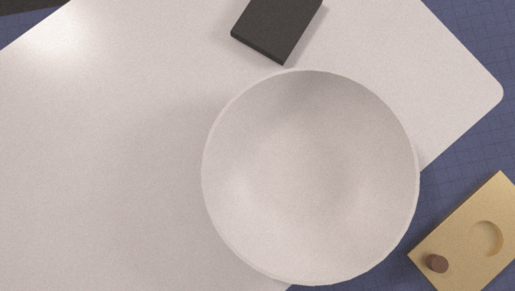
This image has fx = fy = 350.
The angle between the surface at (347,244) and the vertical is 45 deg.
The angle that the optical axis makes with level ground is 82 deg.
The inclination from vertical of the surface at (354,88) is 28 deg.
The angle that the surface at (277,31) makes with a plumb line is 90 deg.
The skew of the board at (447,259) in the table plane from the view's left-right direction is 40 deg.
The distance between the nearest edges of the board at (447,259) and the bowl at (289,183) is 3.9 centimeters.
